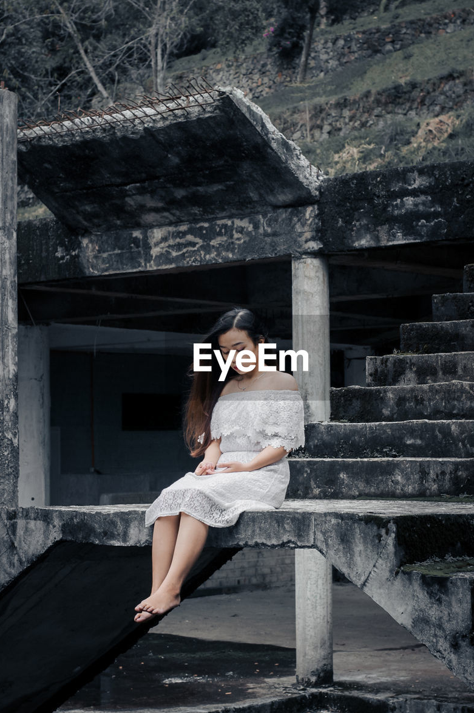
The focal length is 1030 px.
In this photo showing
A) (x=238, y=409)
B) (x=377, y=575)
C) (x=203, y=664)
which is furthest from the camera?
(x=203, y=664)

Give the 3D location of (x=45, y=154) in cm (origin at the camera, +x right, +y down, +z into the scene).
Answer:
(-158, -167, 856)

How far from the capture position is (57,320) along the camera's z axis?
12.6 metres

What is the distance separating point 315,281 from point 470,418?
3215 millimetres

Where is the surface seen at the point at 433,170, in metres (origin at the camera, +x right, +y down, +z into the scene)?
(1.41, -1.34, 7.43)

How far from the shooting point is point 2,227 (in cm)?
595

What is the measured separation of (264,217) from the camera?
8187 millimetres

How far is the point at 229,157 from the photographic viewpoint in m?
7.88

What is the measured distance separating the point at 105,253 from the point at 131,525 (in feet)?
17.0

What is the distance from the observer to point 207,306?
1275 centimetres

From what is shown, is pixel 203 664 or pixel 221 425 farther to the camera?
pixel 203 664

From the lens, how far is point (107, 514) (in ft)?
13.7

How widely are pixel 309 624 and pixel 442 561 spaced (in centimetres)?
441

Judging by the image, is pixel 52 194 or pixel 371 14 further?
pixel 371 14

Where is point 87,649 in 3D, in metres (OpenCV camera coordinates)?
(-0.85, 1.66, 5.87)

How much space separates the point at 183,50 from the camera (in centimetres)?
3342

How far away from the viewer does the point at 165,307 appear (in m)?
12.7

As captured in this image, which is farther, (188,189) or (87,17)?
(87,17)

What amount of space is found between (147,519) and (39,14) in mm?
25802

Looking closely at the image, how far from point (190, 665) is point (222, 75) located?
25.7m

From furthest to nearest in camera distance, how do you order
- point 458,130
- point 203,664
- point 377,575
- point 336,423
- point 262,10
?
point 262,10
point 458,130
point 203,664
point 336,423
point 377,575

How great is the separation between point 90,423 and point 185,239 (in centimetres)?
761

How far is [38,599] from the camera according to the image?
5168 mm
